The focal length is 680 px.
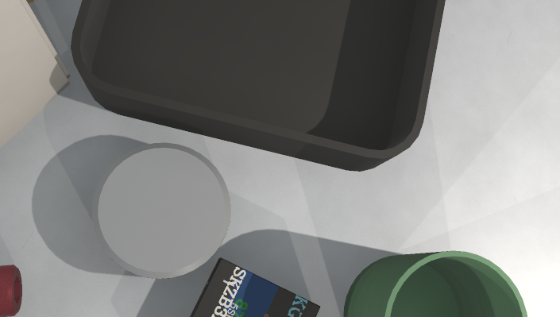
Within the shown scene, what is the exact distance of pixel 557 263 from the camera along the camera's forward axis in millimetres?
491

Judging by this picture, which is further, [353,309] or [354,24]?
[354,24]

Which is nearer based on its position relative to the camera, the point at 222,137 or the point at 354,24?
the point at 222,137

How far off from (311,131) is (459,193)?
0.117 metres

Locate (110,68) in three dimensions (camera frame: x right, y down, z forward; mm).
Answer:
(-115, -61, 466)

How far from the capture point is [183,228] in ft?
1.391

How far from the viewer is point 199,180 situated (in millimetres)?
430

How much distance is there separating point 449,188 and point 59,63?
0.280m

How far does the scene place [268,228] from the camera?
18.36 inches

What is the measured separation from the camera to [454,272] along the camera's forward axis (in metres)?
0.445

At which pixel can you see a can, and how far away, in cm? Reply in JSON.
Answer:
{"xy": [161, 210], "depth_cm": 42.4}

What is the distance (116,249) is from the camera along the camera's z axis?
41.7 cm

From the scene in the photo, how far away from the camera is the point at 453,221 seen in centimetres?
48.5

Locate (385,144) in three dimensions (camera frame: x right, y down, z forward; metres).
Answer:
(0.075, -0.010, 0.484)

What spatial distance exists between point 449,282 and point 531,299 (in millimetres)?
66

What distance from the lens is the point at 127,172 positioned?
425 mm

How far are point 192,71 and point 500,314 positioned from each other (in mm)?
256
